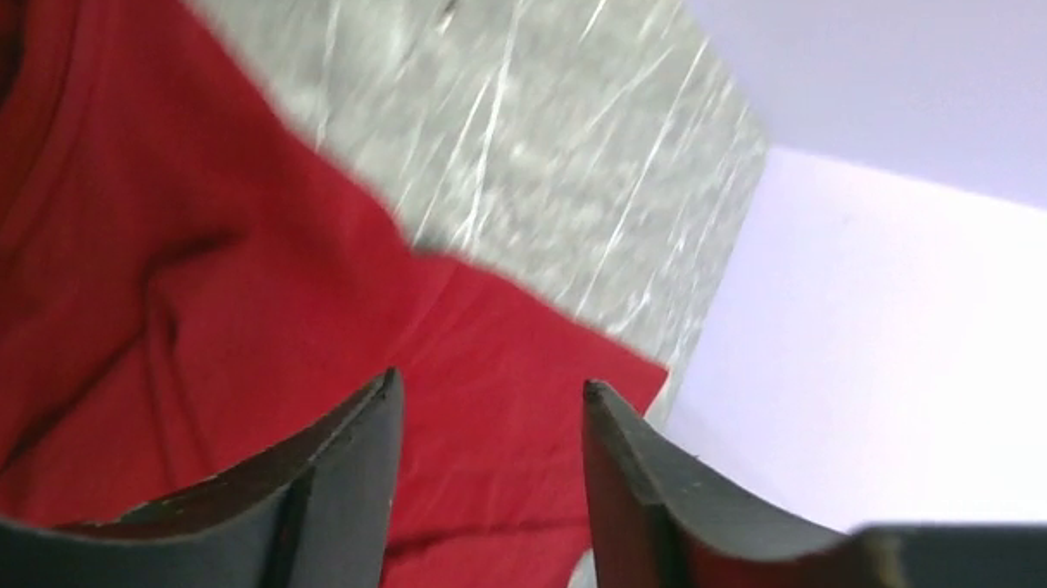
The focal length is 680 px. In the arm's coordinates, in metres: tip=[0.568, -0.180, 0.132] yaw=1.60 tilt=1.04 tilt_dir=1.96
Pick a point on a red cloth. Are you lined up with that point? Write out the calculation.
Red cloth: pixel (185, 285)
Spot straight below the gripper: (213, 272)
Offset right in the picture: about -0.009 m
Offset up in the picture: about 0.000 m
Picture right, in the arm's axes = (cos(yaw), sin(yaw)) = (cos(1.60), sin(1.60)) = (-0.029, 1.000)
Picture up, in the arm's axes = (-sin(yaw), cos(yaw)) = (-1.000, -0.029)
Move = offset right * picture right + offset up * picture up = -0.009 * (-0.029, 1.000) + 0.000 * (-1.000, -0.029) = (0.000, -0.009) m
New position = tip + move = (0.568, -0.180) + (0.000, -0.009) = (0.568, -0.189) m
Length of the move = sqrt(0.000^2 + (-0.009)^2) = 0.009 m
Lined up (within 0.02 m)? 0.009 < 0.02, so yes
